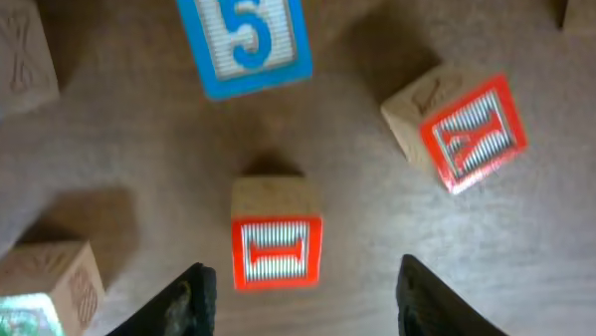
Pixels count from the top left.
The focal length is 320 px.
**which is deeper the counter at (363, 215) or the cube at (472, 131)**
the counter

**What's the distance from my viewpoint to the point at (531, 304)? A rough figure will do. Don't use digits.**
eighteen centimetres

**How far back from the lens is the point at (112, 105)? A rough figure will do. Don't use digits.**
eleven centimetres

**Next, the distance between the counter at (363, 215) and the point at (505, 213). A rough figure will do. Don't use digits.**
seven centimetres

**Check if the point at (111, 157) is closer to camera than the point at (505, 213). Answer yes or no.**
yes

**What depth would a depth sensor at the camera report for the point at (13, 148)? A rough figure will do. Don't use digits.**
eleven centimetres

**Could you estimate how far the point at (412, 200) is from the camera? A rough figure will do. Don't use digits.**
fifteen centimetres

